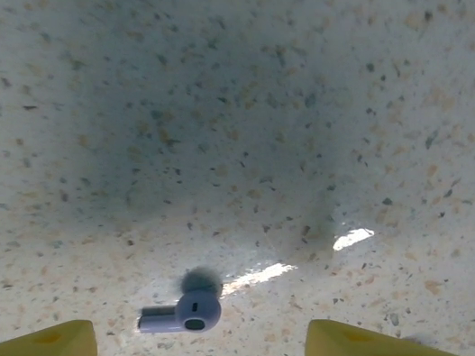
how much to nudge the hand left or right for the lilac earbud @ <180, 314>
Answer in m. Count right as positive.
-0.006
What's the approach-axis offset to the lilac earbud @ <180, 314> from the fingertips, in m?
0.020
